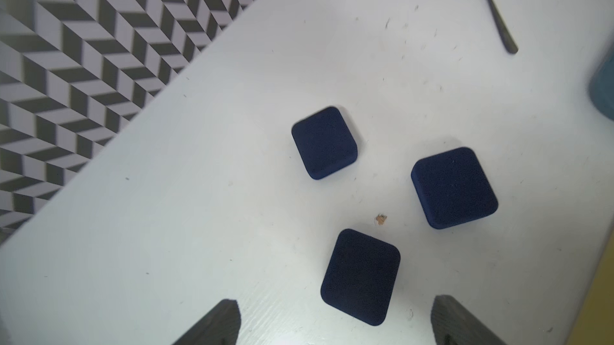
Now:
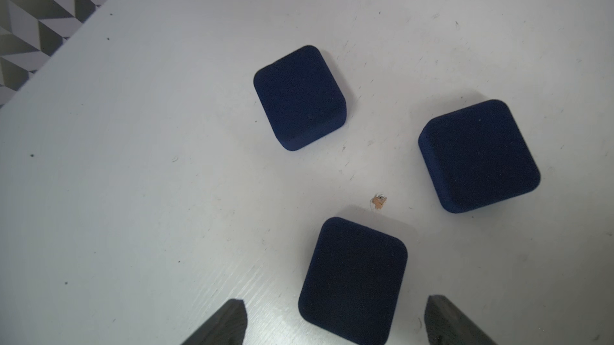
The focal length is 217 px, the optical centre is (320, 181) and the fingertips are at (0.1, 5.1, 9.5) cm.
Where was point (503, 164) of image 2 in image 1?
[471, 193]
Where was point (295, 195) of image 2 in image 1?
[318, 213]
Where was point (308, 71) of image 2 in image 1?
[331, 124]
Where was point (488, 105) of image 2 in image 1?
[459, 151]
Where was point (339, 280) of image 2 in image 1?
[350, 275]
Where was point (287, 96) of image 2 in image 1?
[315, 141]
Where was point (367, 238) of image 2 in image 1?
[371, 244]
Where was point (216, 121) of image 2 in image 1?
[261, 157]
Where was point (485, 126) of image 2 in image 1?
[457, 166]
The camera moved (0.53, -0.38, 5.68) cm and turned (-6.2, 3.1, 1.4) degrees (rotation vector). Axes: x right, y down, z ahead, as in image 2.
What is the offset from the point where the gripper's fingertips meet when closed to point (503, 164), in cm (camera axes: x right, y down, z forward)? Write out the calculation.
Same point in image 1: (471, 193)
Lens distortion: small
With the camera's turn undone = (471, 193) rotated by (6.2, -3.1, -1.4) degrees = (454, 166)
Parallax in x = 454 - 503 = -49 px
Pixels from centre = 454 - 320 = 134 px
Depth = (focal length · move right - pixels from centre · move ahead) / parallax = (217 · 0.53 - 134 · 5.68) / (-49) = (115.01 - 761.12) / (-49) = -646.11 / (-49) = 13.2 cm
Right of the camera = (x - centre x) · depth / focal length = (503 - 320) · 13.2 / 217 = 11.1 cm
Down from the camera = (y - centre y) · depth / focal length = (164 - 181) · 13.2 / 217 = -1.0 cm
From the fingertips = (right, down, depth) - fingertips = (11.1, -1.0, 13.2) - (0.1, 5.1, 9.5) = (11.0, -6.1, 3.7) cm
Between the fingers? no
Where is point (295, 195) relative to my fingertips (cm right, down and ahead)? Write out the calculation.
Same point in image 1: (318, 213)
Lens distortion: small
With the camera's turn undone = (318, 213) rotated by (6.2, -3.1, -1.4) degrees = (307, 190)
Parallax in x = 307 - 295 = 12 px
Pixels from centre = 307 - 320 = -13 px
Depth = (focal length · move right - pixels from centre · move ahead) / parallax = (217 · 0.53 - (-13) · 5.68) / 12 = (115.01 - (-73.84)) / 12 = 188.85 / 12 = 15.7 cm
Right of the camera = (x - centre x) · depth / focal length = (295 - 320) · 15.7 / 217 = -1.8 cm
Down from the camera = (y - centre y) · depth / focal length = (195 - 181) · 15.7 / 217 = 1.0 cm
From the fingertips = (right, down, depth) - fingertips = (-1.8, 1.0, 15.7) - (0.1, 5.1, 9.5) = (-1.9, -4.1, 6.2) cm
Between the fingers? no
